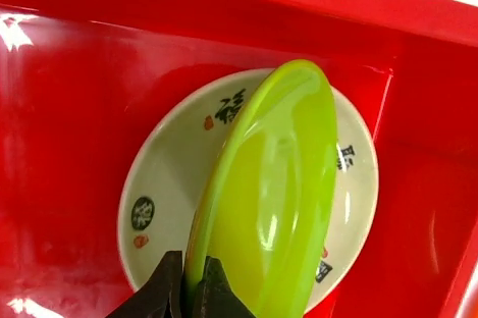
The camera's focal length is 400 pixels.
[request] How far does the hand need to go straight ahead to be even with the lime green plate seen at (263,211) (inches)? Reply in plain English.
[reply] Along the tool axis, the lime green plate seen at (263,211) sits beyond the tool tip by 1.3 inches.
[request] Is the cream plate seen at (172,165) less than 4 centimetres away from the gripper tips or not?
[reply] no
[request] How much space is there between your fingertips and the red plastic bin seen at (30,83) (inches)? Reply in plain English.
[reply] The Euclidean distance from the gripper fingertips to the red plastic bin seen at (30,83) is 4.1 inches.
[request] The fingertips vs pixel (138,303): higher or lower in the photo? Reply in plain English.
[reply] In the photo, the fingertips appear higher than pixel (138,303).
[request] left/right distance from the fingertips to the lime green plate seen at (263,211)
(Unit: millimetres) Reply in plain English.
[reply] Measured sideways from the fingers, the position of the lime green plate seen at (263,211) is 29 millimetres to the right.
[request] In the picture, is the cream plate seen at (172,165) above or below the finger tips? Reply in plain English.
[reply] The cream plate seen at (172,165) appears above the finger tips in the picture.
